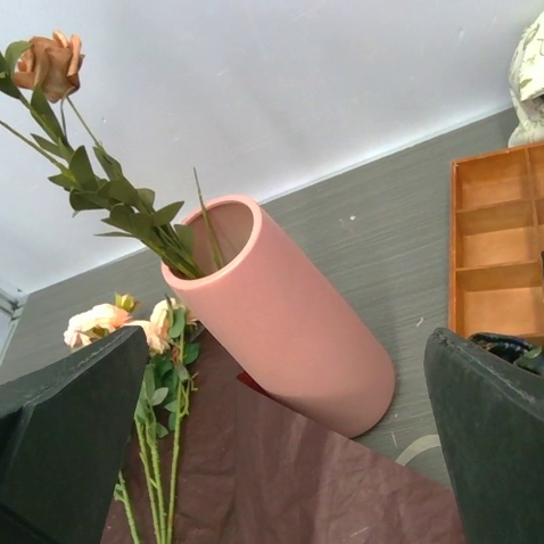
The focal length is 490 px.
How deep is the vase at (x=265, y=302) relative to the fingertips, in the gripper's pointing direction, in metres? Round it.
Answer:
0.13 metres
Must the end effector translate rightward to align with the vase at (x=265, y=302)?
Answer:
no
